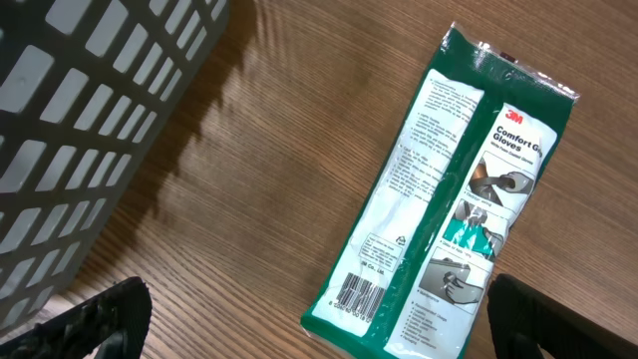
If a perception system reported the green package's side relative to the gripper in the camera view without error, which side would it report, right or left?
right
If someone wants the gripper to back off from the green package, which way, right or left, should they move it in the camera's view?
left
